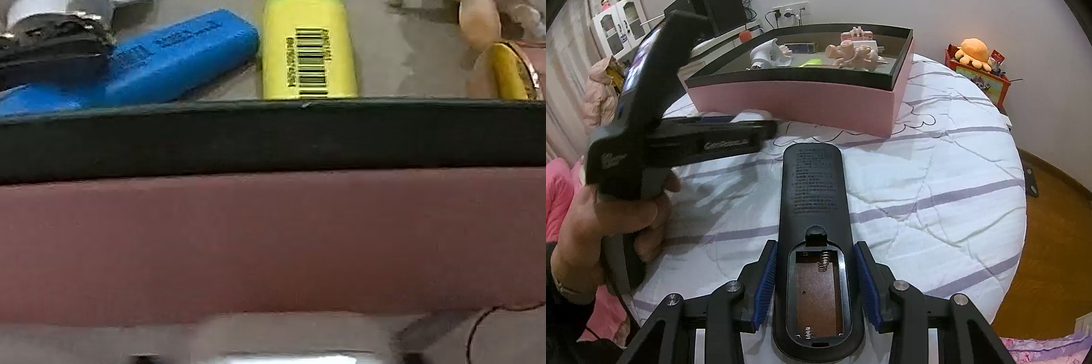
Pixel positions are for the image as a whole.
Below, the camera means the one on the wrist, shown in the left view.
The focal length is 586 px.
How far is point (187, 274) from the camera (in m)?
0.109
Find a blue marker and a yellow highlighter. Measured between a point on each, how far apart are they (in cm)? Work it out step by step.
Blue marker: at (184, 55), depth ~ 16.1 cm
Yellow highlighter: at (308, 36), depth ~ 16.0 cm
Difference in the image plane ~ 3.6 cm
Depth difference = 16.1 - 16.0 = 0.1 cm
Total distance = sqrt(difference in the image plane**2 + depth difference**2) = sqrt(3.6**2 + 0.1**2) = 3.6 cm
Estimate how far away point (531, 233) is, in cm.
10.5
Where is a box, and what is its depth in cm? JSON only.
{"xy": [270, 242], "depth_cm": 10.3}
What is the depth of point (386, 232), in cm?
10.2
